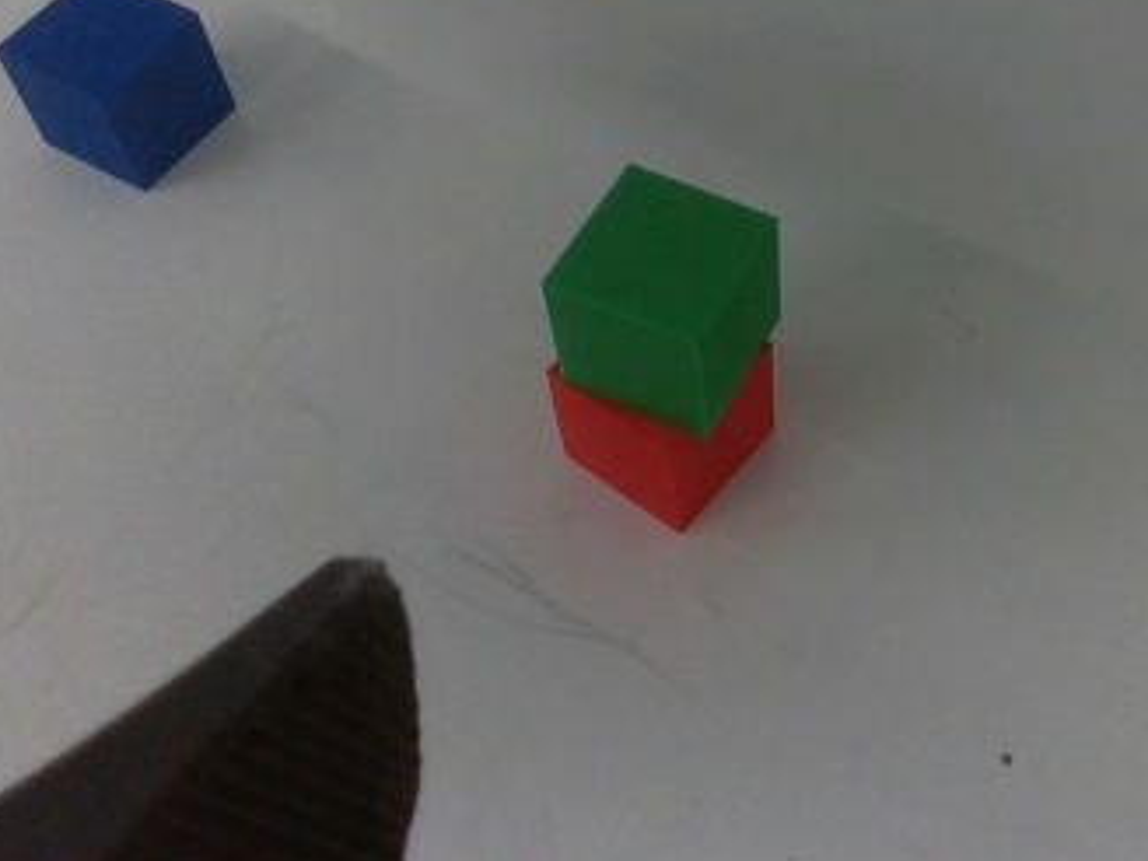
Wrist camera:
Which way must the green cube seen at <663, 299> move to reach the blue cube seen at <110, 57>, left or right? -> left
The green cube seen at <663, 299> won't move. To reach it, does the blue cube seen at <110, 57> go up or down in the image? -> down
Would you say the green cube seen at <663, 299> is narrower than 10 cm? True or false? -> True
